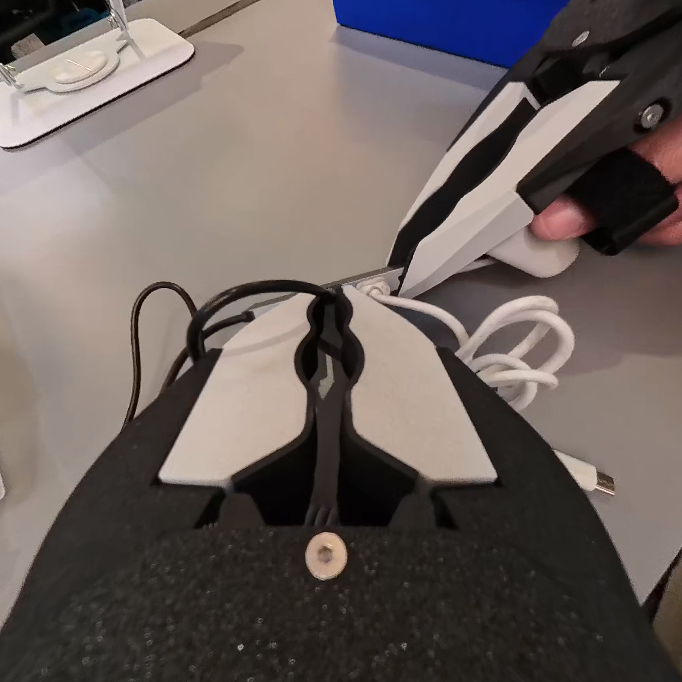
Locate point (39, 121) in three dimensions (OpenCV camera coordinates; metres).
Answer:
(-0.308, -0.225, 0.323)

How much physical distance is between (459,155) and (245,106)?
234mm

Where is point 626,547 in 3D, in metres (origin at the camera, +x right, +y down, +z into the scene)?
(0.106, 0.076, 0.136)

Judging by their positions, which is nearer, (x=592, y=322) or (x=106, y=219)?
(x=592, y=322)

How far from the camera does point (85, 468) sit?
0.569 feet

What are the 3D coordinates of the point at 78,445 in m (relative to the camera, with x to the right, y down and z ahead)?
(-0.138, 0.054, 0.179)

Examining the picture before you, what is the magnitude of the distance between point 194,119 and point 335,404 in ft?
0.981

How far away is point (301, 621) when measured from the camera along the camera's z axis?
0.149 ft

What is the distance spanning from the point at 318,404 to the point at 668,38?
0.582ft

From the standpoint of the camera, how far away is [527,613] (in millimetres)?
47

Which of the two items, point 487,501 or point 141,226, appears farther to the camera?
point 141,226

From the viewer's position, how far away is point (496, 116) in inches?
5.98

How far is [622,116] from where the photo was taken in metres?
0.098

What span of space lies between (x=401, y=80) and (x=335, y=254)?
195 mm

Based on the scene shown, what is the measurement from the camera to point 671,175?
11.7cm

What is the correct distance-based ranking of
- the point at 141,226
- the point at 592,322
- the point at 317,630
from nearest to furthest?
the point at 317,630 → the point at 592,322 → the point at 141,226

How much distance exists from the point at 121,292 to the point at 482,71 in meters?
0.331

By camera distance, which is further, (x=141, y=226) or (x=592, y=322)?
(x=141, y=226)

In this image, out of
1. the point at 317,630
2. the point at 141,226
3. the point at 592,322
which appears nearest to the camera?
the point at 317,630

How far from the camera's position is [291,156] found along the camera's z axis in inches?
10.13

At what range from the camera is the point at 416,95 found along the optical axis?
10.65 inches

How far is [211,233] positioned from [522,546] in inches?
9.39

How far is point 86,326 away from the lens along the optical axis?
211 millimetres
